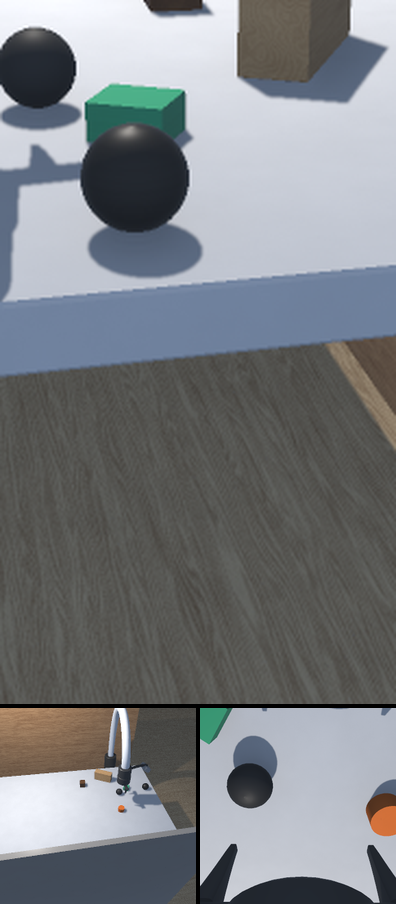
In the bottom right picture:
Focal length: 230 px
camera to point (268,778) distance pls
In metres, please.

0.202 metres

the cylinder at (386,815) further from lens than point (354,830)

No

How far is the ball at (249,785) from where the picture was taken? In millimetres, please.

191 millimetres

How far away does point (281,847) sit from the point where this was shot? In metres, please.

0.277 metres

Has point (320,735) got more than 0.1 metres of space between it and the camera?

Yes

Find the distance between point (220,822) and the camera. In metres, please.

0.261 metres

